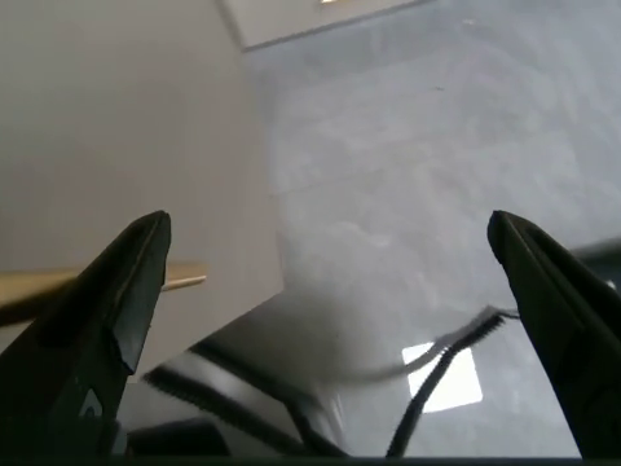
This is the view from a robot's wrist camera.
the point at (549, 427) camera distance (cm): 76
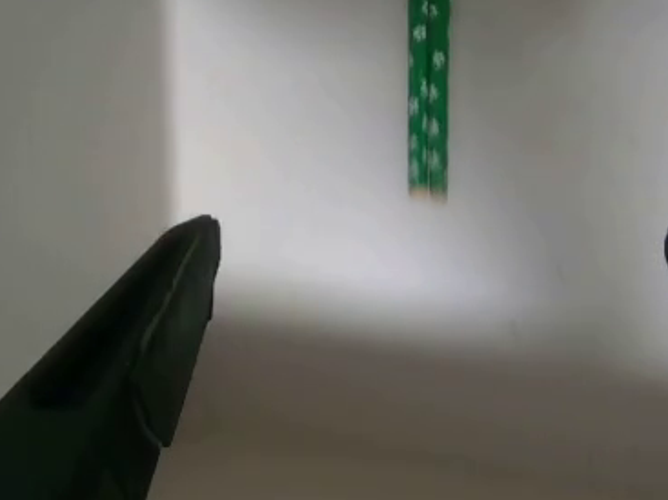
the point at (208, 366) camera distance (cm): 28
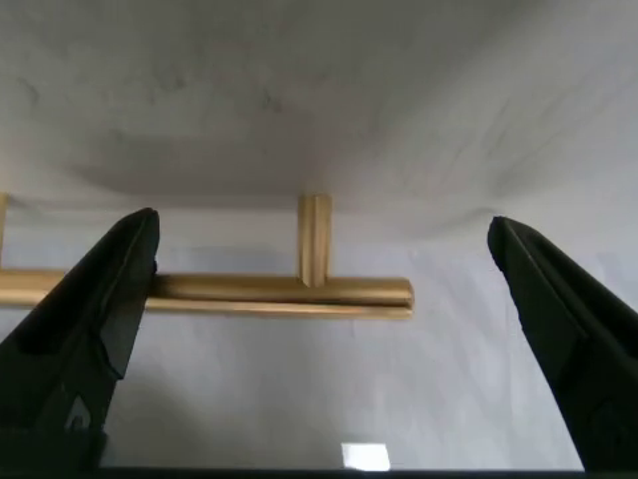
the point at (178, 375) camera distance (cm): 51
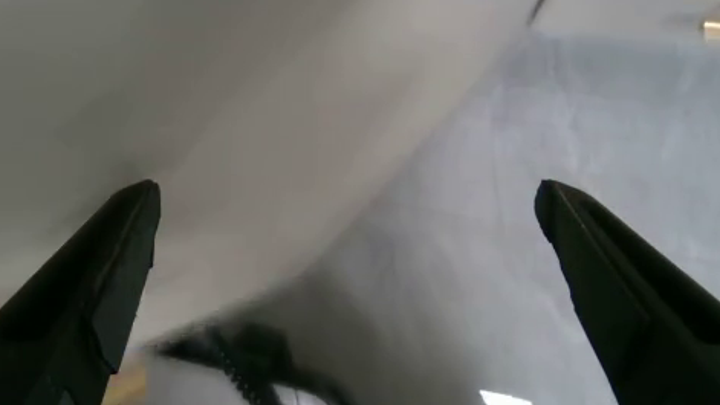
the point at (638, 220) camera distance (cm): 67
